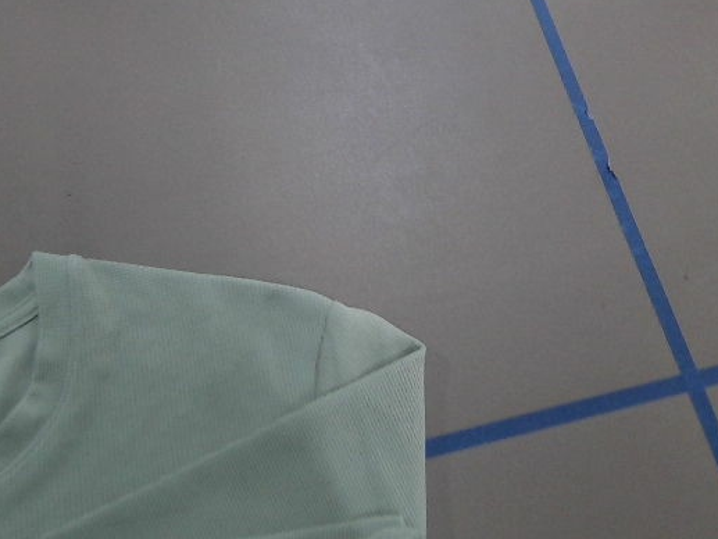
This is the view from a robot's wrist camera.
Along the viewing direction, how far away is the spot at <235, 368>?
(A) 0.227 metres
(B) 0.348 metres
Answer:
(B) 0.348 metres
For this image, determine the depth of the spot at <29, 289>.
(A) 0.355 metres
(B) 0.195 metres
(C) 0.107 metres
(D) 0.648 metres
Answer:
(A) 0.355 metres
Find the real distance, not the image one, between the spot at <388, 120> and the spot at <53, 336>.
(A) 0.442 metres
(B) 0.234 metres
(C) 0.837 metres
Answer:
(B) 0.234 metres
For the log: distance between the spot at <585, 197> and the spot at <688, 121>?
(A) 0.018 metres
(B) 0.032 metres
(C) 0.095 metres
(D) 0.055 metres
Answer:
(C) 0.095 metres
How much distance lies between the spot at <290, 224> and the spot at <235, 368>, point to point?
(A) 0.090 metres
(B) 0.048 metres
Answer:
(A) 0.090 metres
Check whether the spot at <53, 336> lies at a greater depth than the spot at <388, 120>.
(A) Yes
(B) No
Answer:
(B) No
What's the depth of the spot at <688, 121> in this frame?
(A) 0.878 metres
(B) 0.419 metres
Answer:
(B) 0.419 metres
Let me know the depth of the spot at <290, 224>.
(A) 1.921 metres
(B) 0.378 metres
(C) 1.117 metres
(D) 0.650 metres
Answer:
(B) 0.378 metres
